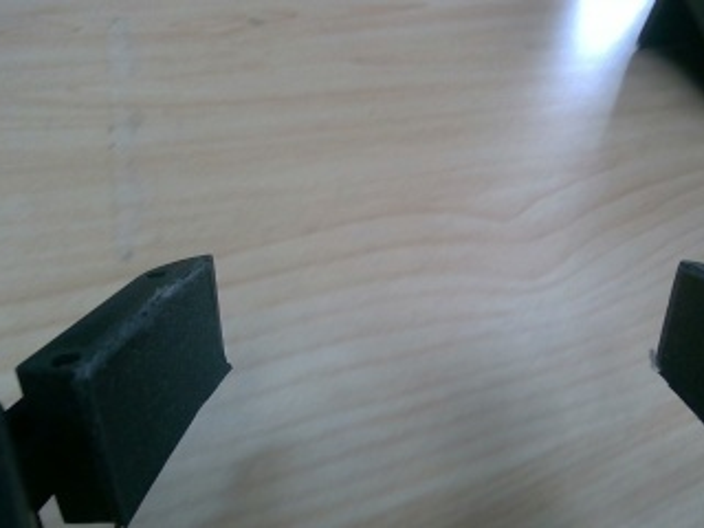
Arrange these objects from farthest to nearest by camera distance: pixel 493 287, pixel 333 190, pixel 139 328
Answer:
pixel 333 190
pixel 493 287
pixel 139 328

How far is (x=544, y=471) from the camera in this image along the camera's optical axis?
4.48 inches

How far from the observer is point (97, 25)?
0.23 metres

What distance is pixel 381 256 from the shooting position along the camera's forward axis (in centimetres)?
15.2

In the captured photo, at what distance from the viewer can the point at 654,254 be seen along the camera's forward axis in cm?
15.3

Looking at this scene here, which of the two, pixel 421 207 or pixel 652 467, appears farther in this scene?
pixel 421 207

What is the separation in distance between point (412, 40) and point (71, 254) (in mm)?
177

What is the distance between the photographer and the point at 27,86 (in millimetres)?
197

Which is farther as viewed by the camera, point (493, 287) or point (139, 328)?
point (493, 287)

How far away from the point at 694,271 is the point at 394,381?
2.95 inches

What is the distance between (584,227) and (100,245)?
0.517 ft

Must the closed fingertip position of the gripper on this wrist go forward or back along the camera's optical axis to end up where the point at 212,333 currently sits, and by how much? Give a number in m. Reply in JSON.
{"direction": "back", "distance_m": 0.022}

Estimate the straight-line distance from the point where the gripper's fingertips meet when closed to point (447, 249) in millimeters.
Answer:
45

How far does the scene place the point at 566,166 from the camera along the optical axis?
0.18 meters

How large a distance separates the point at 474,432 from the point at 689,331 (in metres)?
0.06

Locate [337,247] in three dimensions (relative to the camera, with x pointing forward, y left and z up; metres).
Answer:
(0.153, 0.004, 0.005)

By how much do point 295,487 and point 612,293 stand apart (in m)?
0.11

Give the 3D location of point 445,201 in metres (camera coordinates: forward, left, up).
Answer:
(0.166, -0.033, 0.022)

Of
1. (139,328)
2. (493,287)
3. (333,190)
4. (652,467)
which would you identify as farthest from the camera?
(333,190)

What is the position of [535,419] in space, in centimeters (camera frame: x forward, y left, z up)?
(12.1, -4.8, -4.1)

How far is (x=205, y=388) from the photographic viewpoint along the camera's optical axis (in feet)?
0.29

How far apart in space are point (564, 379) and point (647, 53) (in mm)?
201

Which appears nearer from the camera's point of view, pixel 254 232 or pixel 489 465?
pixel 489 465

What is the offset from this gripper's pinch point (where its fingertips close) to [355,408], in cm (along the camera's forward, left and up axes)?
(1.1, 2.0, -3.0)

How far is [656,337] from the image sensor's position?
136mm

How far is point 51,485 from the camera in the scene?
0.06 m

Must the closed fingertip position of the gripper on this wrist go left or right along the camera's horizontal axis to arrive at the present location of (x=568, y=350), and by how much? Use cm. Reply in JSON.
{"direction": "right", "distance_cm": 4.2}
